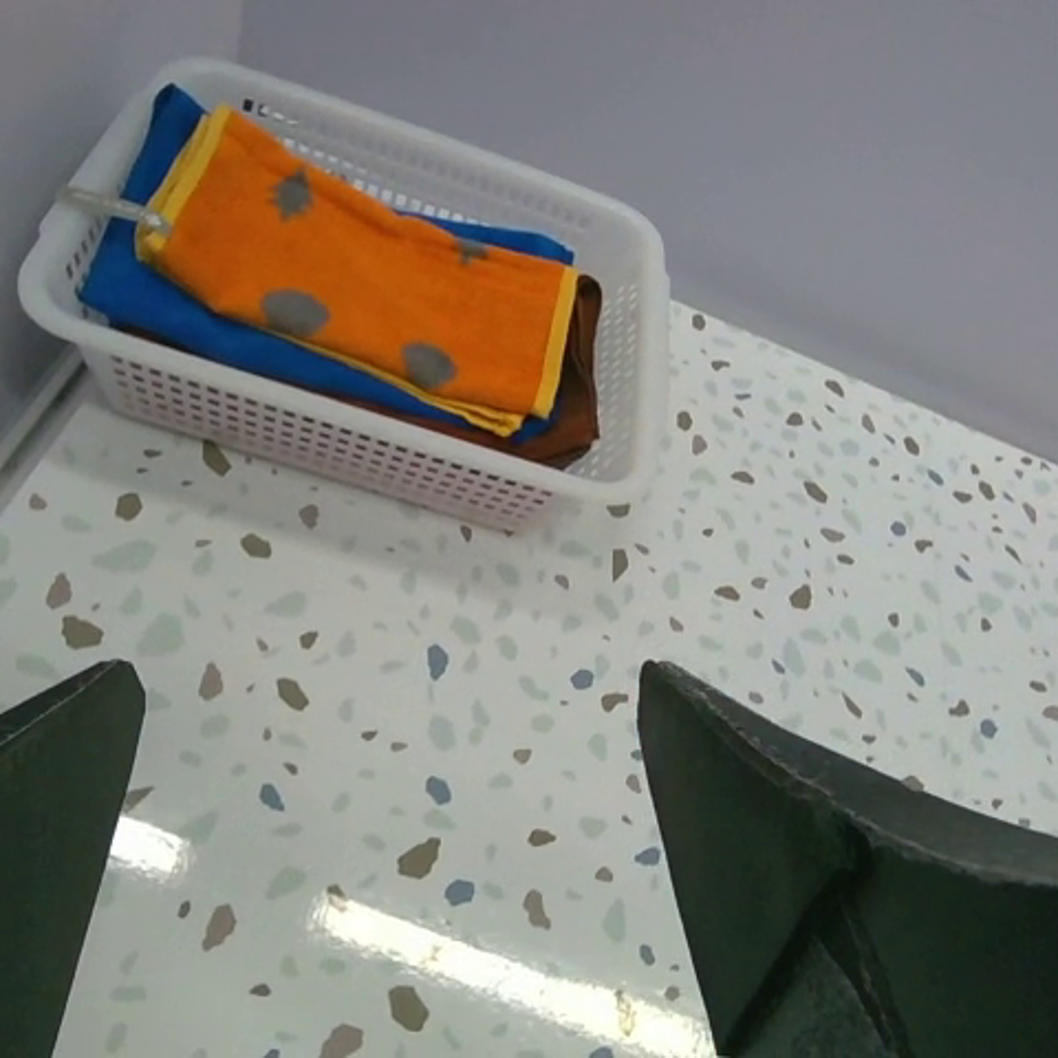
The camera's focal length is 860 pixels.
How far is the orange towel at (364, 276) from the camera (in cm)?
49.1
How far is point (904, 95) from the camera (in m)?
0.590
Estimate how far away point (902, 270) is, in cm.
68.8
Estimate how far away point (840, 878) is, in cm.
7.8
